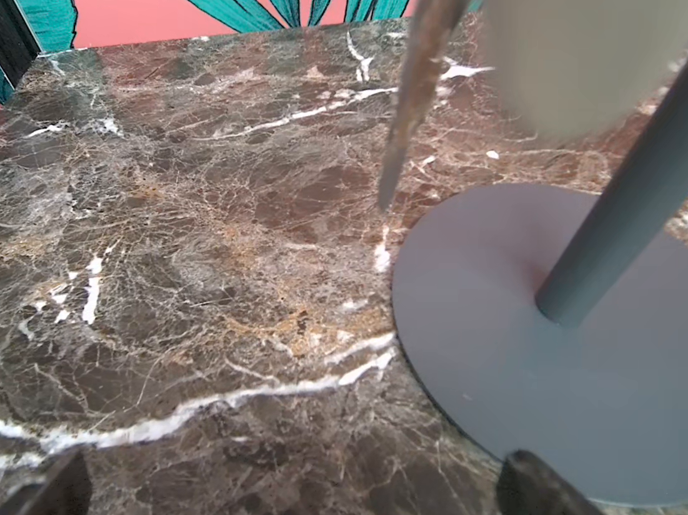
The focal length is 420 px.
To be level with the dark grey rack near <581, 349>, the gripper must still advance 7 centimetres.
Taken left-right from the claw, the dark grey rack near <581, 349> is located 12 centimetres to the right.
